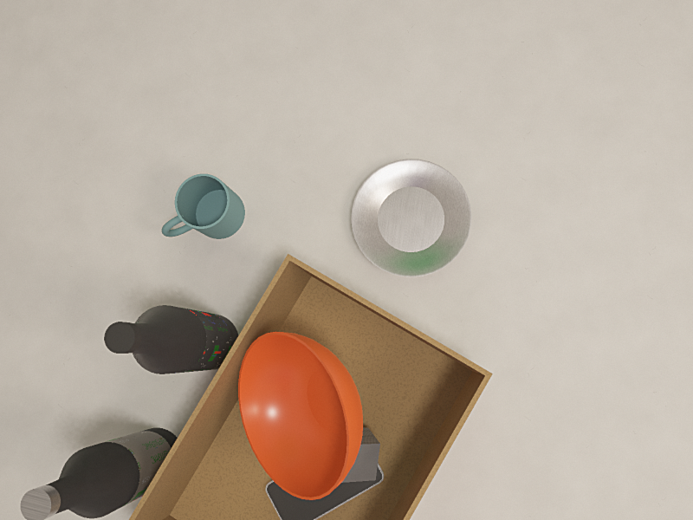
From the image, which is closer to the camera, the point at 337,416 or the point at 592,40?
the point at 337,416

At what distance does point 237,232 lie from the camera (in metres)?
0.964

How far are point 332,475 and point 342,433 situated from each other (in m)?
0.047

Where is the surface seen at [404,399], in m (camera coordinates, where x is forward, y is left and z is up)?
(0.909, -0.077, -0.183)

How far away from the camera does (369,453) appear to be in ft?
2.769

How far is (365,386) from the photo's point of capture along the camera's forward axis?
916 millimetres

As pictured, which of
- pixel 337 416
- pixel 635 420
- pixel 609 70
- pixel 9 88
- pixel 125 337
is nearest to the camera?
pixel 125 337

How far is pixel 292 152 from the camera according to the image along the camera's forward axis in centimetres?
97.1

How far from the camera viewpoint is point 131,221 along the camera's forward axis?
98.1 centimetres

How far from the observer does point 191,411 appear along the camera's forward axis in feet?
3.076

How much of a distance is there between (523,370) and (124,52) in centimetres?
72.4

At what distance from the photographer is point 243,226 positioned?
0.964 m

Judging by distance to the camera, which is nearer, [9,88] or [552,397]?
[552,397]

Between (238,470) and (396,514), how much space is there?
0.735 ft

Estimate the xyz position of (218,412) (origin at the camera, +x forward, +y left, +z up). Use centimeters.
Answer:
(85.9, 15.9, -18.9)

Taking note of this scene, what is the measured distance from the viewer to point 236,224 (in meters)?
0.940

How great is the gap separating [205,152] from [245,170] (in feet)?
0.212

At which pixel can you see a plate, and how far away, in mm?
[411, 217], 939 mm
